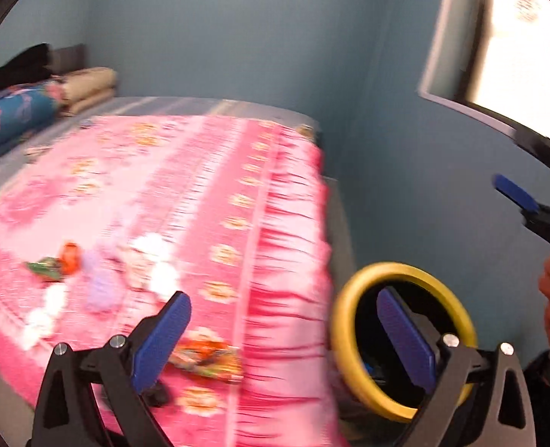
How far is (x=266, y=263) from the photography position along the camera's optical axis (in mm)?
417

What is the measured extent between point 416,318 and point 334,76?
1.729m

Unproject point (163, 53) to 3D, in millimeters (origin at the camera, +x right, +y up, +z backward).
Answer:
(-901, 1351, -1341)

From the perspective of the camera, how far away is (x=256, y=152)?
2.542 feet

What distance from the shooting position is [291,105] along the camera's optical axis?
156.4cm

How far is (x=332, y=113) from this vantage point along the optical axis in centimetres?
155.2

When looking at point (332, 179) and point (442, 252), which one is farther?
point (332, 179)

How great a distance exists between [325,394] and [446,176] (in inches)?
25.18

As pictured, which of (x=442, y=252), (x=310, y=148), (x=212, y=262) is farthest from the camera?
(x=310, y=148)

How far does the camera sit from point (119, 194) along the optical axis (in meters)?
0.504

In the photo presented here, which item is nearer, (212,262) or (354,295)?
(354,295)

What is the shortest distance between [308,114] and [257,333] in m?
1.626

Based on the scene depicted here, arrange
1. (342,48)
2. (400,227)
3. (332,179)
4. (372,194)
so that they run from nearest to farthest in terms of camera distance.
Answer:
(400,227) → (372,194) → (342,48) → (332,179)

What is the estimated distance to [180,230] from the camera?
44.8cm

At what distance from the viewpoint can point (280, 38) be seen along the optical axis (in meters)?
1.251

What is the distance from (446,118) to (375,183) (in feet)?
1.817

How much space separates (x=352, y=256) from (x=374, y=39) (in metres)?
1.502

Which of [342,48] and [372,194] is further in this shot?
[342,48]

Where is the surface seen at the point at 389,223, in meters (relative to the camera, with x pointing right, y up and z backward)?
(0.461, 0.002, -0.861)

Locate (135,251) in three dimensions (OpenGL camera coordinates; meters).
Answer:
(-0.231, -0.046, -0.335)

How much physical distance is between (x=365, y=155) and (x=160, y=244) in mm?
1251

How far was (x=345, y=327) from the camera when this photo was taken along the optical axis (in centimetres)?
26.4

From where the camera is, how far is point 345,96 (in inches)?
57.52
